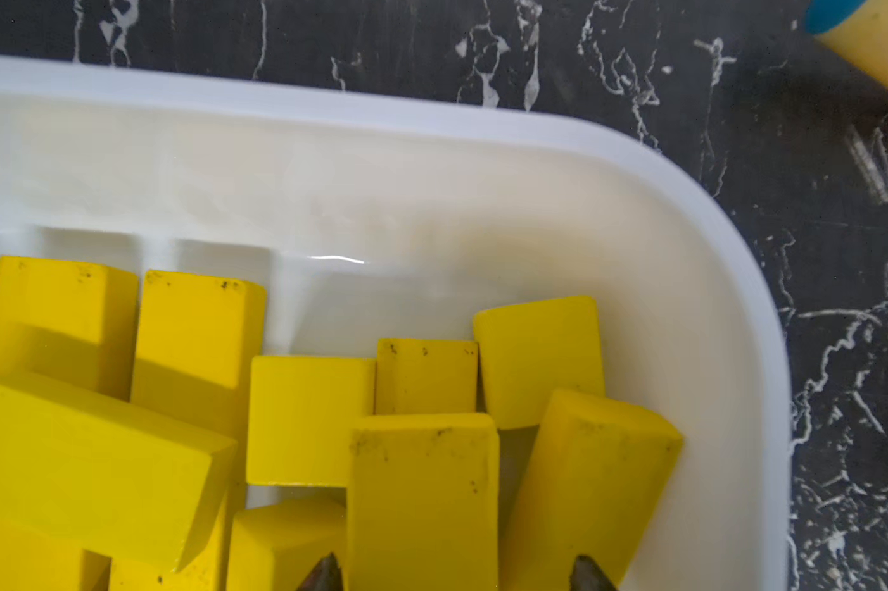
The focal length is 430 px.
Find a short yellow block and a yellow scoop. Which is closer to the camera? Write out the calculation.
Short yellow block: at (424, 480), depth ~ 8.5 cm
Yellow scoop: at (880, 13), depth ~ 12.3 cm
Comparison: 8.5 < 12.3
Answer: short yellow block
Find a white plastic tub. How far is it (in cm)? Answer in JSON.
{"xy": [403, 214], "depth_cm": 11.0}
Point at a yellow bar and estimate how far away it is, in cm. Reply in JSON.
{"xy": [200, 314], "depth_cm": 12.0}
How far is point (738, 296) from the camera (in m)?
0.083
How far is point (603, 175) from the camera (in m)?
0.084
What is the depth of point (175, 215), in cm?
12.0
